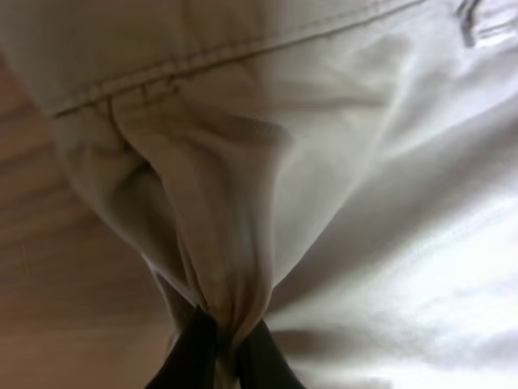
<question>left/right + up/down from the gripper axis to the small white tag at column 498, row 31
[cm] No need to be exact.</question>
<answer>Right: 8 centimeters; up: 7 centimeters.</answer>
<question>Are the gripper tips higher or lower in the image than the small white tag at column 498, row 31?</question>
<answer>Lower.</answer>
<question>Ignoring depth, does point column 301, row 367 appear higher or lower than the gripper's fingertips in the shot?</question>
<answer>Lower.</answer>
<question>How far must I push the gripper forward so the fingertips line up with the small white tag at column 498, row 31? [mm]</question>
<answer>49 millimeters.</answer>
